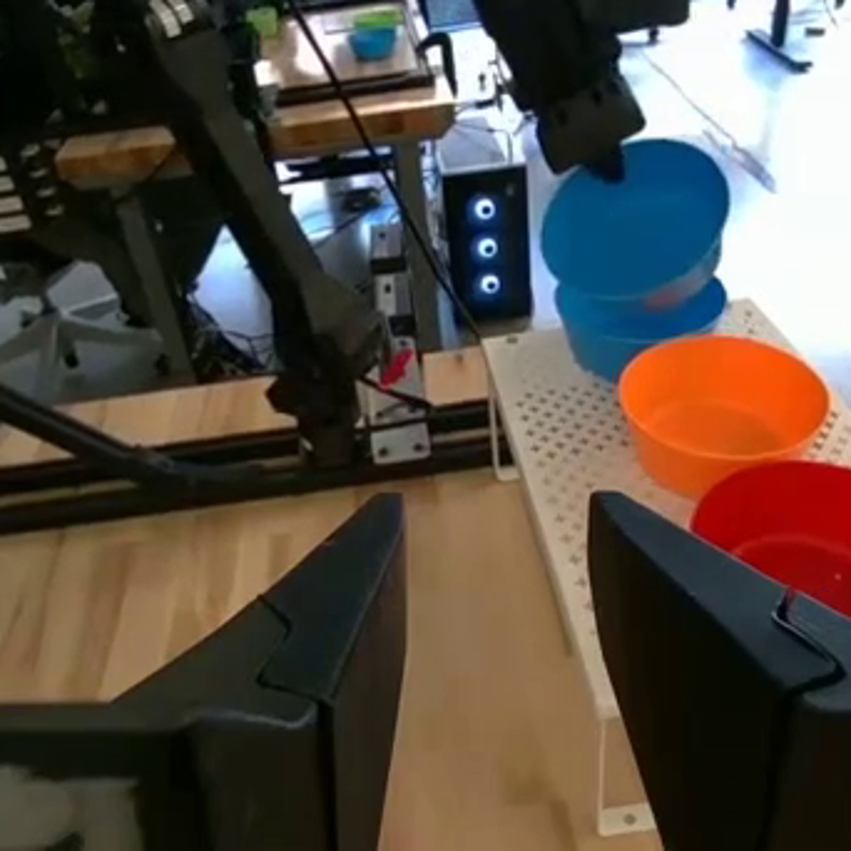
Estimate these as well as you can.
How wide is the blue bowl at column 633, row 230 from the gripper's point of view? It's about 4.3 in across.
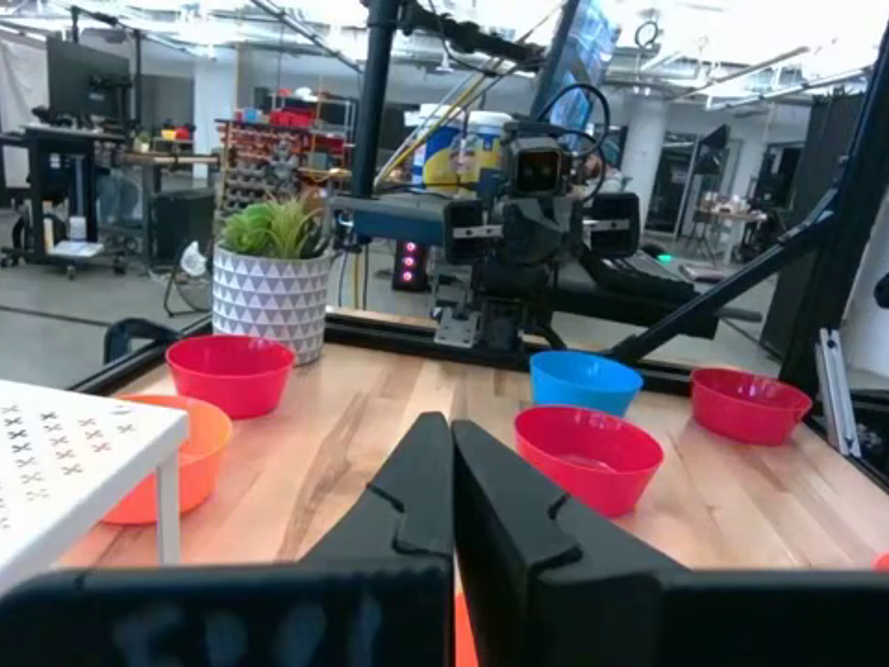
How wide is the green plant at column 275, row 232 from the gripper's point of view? It's about 2.9 in across.
